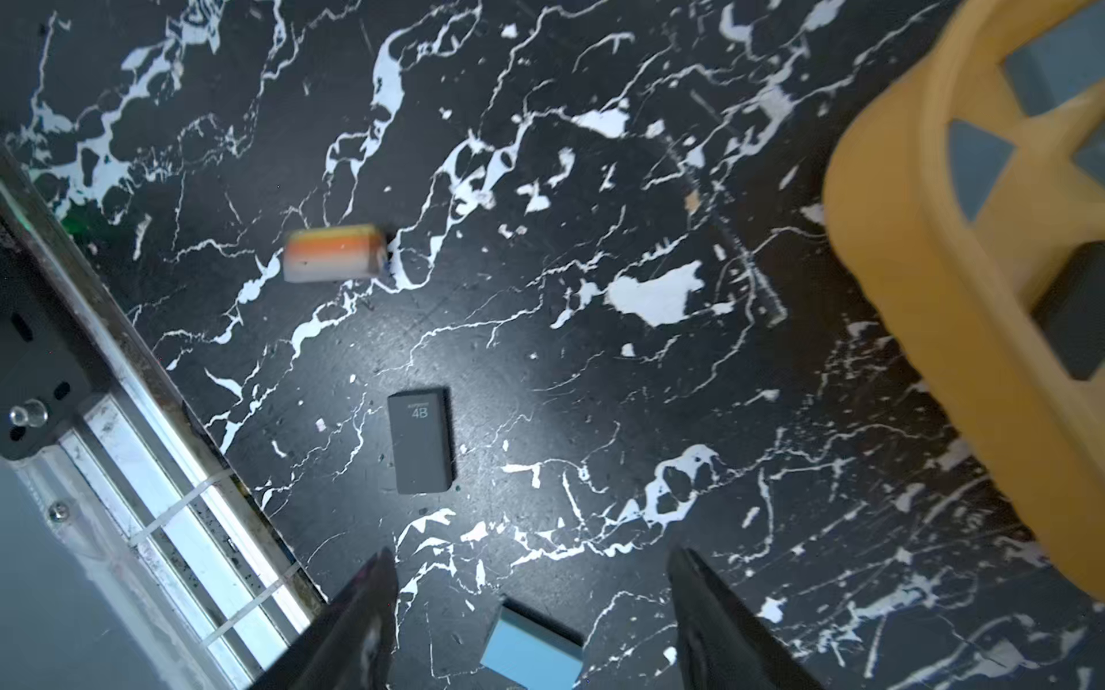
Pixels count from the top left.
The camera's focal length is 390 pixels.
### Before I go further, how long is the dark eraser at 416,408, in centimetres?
About 4.5 cm

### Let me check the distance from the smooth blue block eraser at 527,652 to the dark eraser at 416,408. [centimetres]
About 11.9 cm

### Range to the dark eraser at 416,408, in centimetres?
About 17.7 cm

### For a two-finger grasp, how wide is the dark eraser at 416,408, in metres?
About 0.026 m

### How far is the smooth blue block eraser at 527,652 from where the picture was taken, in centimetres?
About 18.1 cm

